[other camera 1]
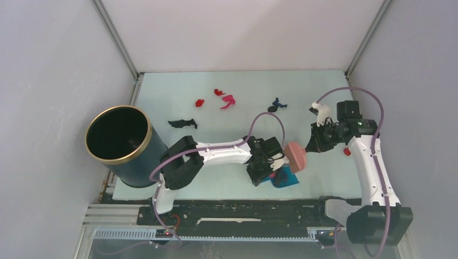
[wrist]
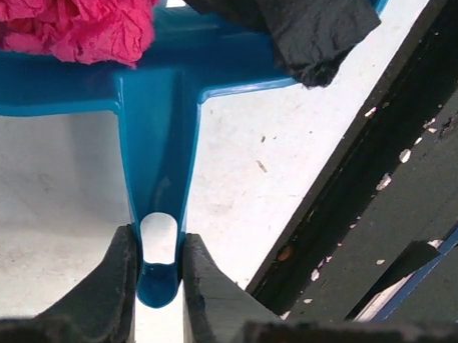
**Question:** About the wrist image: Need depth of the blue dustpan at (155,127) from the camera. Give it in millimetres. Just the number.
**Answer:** 110

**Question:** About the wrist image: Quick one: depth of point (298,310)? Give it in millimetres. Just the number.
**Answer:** 216

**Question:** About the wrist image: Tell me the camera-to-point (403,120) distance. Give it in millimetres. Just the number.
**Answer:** 171

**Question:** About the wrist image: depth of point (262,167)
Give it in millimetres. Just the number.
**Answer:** 159

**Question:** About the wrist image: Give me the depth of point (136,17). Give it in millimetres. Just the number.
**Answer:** 96

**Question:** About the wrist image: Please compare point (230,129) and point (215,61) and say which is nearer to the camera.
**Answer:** point (215,61)

